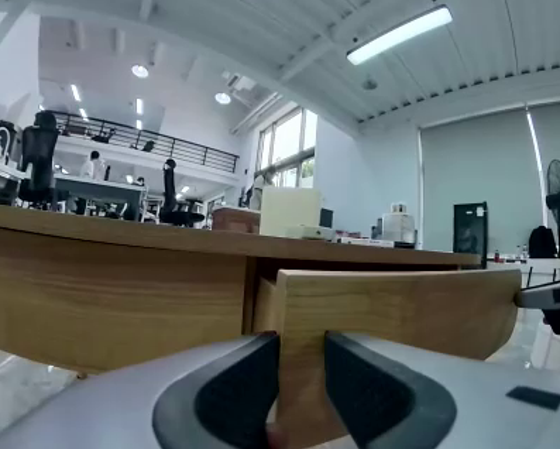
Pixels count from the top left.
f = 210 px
**Question:** Of the spot at column 339, row 225 and the spot at column 378, row 168, is the latter farther from the camera? True or false?
**Answer:** False.

**Question:** camera to the spot at column 353, row 123 distance pls
Use centimetres.
**Answer:** Roughly 379 cm.

**Question:** Depth estimate for the spot at column 391, row 184, please. Use centimetres.
**Answer:** The depth is 334 cm.

**Question:** I need to know: is the spot at column 241, row 273 nearer the camera than the spot at column 440, row 123 is? True or false?
**Answer:** True.

**Question:** From the spot at column 241, row 273, how far is the spot at column 391, row 184? Use centimetres.
**Answer:** Roughly 377 cm.

**Question:** How far off is the spot at column 454, row 119 from whoever took this picture? Use centimetres.
**Answer:** Depth: 255 cm.

